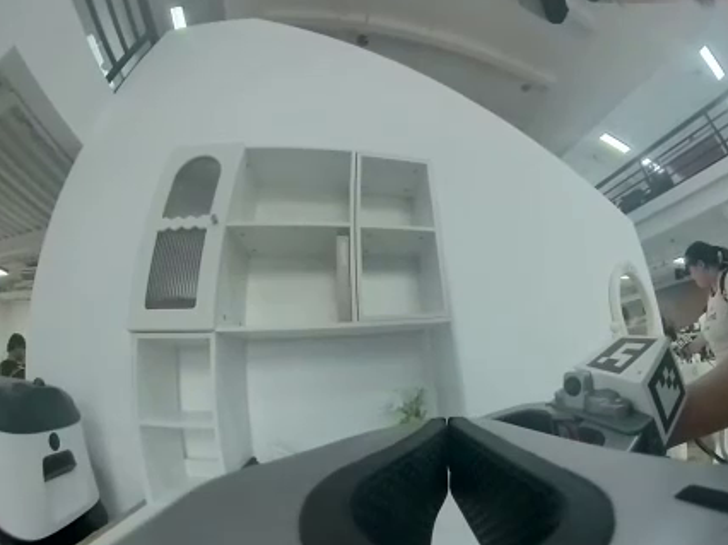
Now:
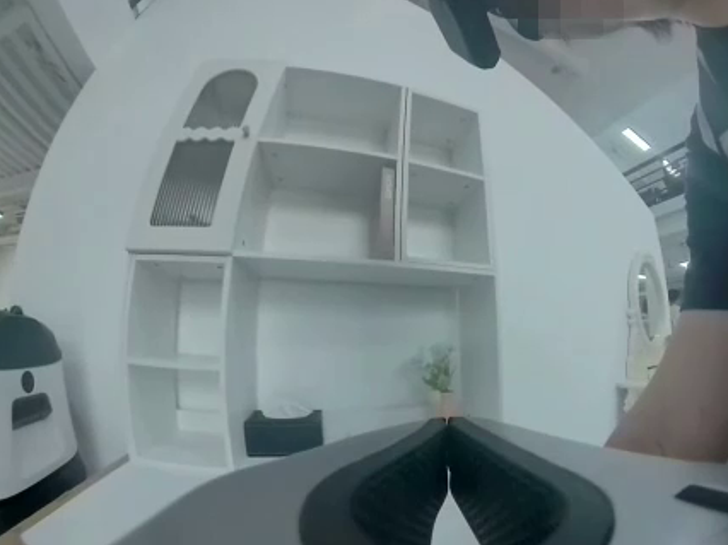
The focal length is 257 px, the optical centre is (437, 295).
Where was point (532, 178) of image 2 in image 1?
[495, 211]
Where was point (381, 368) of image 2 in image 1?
[360, 412]
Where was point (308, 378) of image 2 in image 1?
[295, 426]
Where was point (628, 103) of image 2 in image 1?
[602, 107]
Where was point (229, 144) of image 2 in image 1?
[202, 231]
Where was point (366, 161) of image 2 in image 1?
[323, 230]
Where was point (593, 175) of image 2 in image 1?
[561, 195]
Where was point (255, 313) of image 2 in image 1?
[244, 372]
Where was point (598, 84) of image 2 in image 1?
[568, 96]
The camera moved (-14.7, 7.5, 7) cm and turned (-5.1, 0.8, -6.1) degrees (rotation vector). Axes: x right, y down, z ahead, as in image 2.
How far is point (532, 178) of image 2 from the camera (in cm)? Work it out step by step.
Same point in image 1: (495, 211)
Lens distortion: too large to triangulate
Estimated depth ≈ 124.0 cm
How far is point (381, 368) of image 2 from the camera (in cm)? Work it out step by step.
Same point in image 1: (360, 412)
Lens distortion: too large to triangulate
Estimated depth ≈ 83.2 cm
